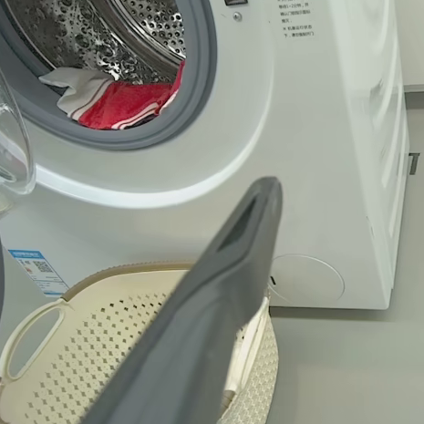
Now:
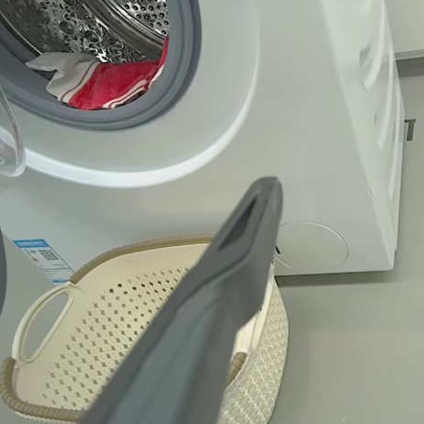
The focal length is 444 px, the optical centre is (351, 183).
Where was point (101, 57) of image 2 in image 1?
[114, 72]
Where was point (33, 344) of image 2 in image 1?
[19, 361]
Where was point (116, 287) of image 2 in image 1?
[108, 307]
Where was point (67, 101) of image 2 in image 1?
[76, 118]
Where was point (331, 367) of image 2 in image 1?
[320, 405]
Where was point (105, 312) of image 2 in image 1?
[94, 331]
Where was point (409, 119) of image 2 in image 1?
[414, 153]
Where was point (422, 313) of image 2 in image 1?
[416, 356]
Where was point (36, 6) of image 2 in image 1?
[54, 18]
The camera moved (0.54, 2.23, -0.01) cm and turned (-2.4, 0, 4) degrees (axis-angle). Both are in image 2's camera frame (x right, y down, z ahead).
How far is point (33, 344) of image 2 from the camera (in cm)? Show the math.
Same point in image 1: (19, 361)
Lens distortion: too large to triangulate
Estimated depth ≈ 50.0 cm
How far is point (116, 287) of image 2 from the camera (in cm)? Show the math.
Same point in image 1: (108, 307)
Lens distortion: small
Without the rotation = (108, 307) rotated by (2.4, 0, -4) degrees = (119, 304)
Disparity in y = 304 − 287 = 17 px
Pixels from centre = 304 − 183 = 121 px
Depth = (focal length × move down − pixels from centre × move ahead) ÷ disparity = (444 × 2.23 − 121 × (-0.01)) ÷ 17 = (990.12 − (-1.21)) ÷ 17 = 991.33 ÷ 17 = 58.3 cm
